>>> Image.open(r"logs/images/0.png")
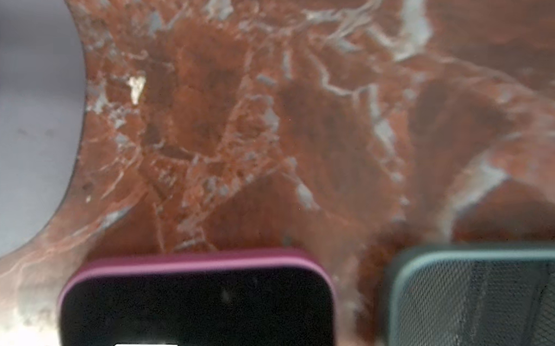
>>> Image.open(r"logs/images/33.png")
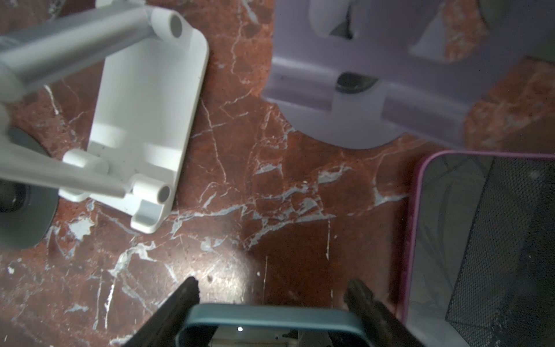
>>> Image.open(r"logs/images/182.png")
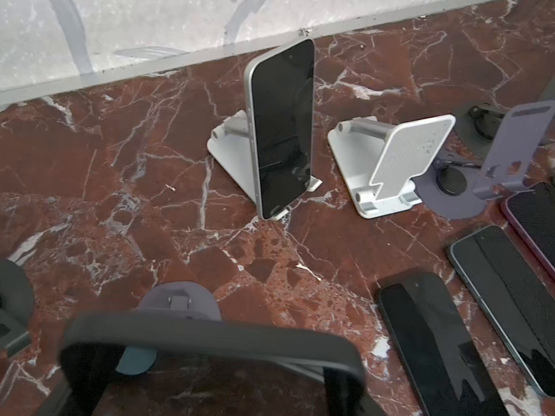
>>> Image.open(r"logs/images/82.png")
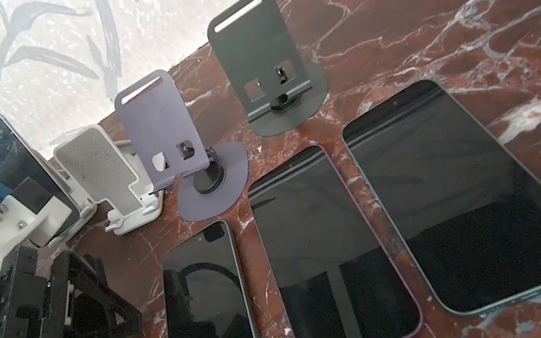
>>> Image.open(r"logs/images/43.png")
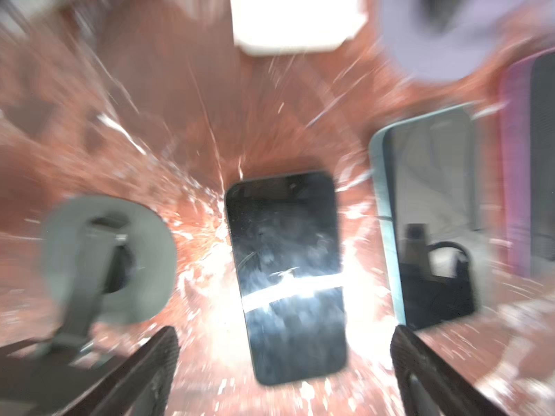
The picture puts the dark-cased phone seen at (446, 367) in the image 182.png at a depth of 33.4 cm.
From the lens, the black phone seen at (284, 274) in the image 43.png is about 15.8 cm away.
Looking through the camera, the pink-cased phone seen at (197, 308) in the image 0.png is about 9.2 cm away.
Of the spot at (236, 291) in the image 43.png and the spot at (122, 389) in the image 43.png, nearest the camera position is the spot at (122, 389) in the image 43.png.
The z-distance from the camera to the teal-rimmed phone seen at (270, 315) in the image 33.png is 6.9 cm.
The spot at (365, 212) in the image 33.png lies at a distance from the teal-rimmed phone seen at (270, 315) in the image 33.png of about 6.8 cm.
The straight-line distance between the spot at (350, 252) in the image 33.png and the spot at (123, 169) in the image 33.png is 14.3 cm.
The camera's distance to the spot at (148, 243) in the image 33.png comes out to 13.0 cm.
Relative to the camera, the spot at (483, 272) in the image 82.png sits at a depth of 19.7 cm.
